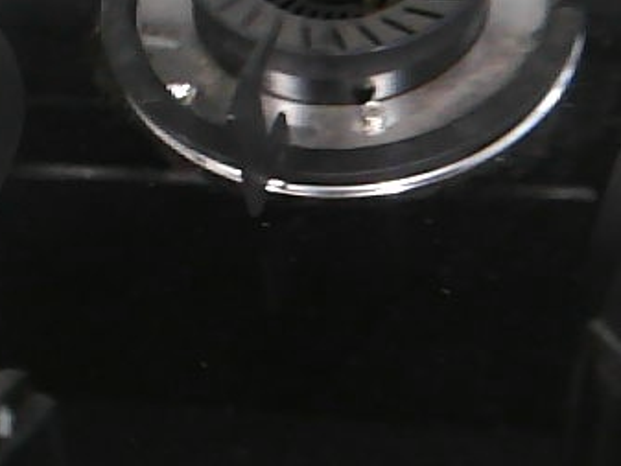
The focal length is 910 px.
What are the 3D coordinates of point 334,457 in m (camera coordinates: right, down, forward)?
(0.007, 0.062, 0.254)

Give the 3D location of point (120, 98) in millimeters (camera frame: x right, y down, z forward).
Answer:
(-69, -49, 327)

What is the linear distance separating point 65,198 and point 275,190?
0.235ft

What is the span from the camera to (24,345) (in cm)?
27.7

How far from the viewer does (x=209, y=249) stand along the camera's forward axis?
0.291 m

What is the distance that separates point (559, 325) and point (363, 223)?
0.219ft

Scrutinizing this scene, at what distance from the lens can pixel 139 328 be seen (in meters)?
0.278

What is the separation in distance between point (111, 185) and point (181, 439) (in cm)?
9.4

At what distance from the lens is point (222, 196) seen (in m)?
0.301

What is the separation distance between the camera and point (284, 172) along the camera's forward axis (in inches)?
11.55

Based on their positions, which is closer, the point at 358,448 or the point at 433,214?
the point at 358,448

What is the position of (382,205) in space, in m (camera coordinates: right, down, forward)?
(0.023, -0.009, 0.296)

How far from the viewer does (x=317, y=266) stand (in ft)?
0.937

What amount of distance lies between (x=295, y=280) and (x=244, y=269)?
0.017 meters

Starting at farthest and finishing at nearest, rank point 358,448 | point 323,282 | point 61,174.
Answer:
point 61,174 > point 323,282 > point 358,448

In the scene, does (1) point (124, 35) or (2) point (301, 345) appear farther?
(1) point (124, 35)

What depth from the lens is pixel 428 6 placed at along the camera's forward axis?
0.300 meters

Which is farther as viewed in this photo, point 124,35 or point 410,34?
point 124,35

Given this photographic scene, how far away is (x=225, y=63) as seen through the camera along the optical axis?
0.315 meters

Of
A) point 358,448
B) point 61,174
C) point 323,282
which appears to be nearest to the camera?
point 358,448

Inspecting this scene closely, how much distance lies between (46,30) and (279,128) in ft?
0.378

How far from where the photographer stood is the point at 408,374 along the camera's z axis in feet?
0.871

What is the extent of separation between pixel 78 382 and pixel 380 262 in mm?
98
